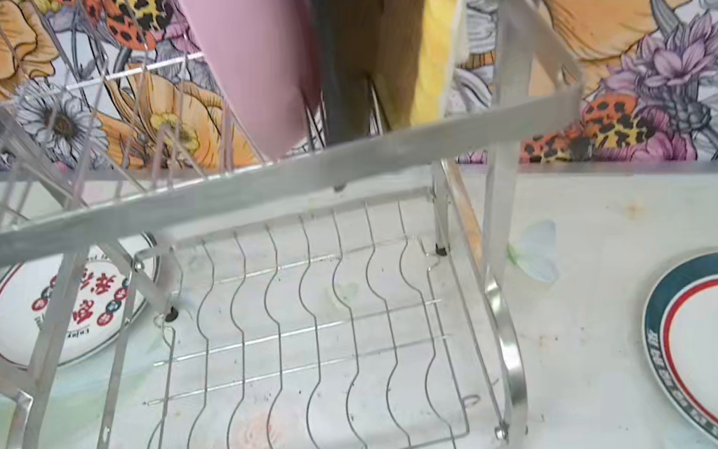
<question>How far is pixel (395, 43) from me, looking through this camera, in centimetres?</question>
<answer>15.3 cm</answer>
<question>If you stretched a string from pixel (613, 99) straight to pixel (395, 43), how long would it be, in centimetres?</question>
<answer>48.1 cm</answer>
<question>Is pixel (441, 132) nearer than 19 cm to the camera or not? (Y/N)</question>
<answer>Y</answer>
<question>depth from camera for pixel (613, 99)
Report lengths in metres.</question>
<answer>0.538 m</answer>
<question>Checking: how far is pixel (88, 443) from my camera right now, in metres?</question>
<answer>0.438 m</answer>
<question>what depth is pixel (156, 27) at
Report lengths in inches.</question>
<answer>22.4 in</answer>
